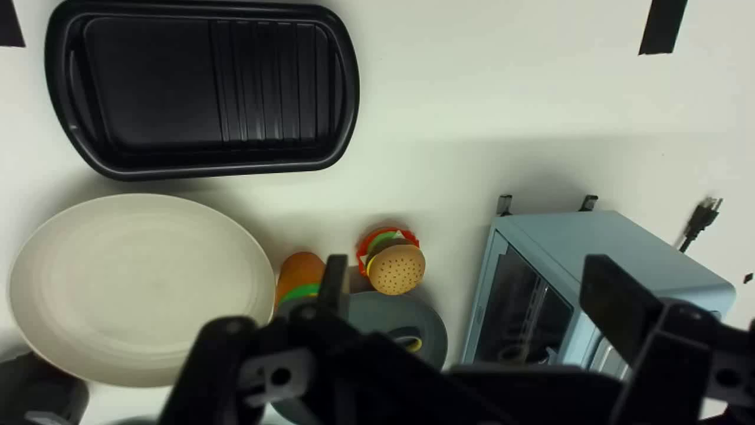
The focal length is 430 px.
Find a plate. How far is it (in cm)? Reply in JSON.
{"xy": [140, 266], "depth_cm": 46.4}
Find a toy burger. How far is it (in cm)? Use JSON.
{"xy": [389, 254], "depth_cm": 48.4}
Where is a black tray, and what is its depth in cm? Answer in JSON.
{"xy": [205, 89], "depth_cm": 40.2}
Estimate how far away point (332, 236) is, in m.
0.513
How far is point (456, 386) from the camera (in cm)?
8.1
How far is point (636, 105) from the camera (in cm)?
54.0
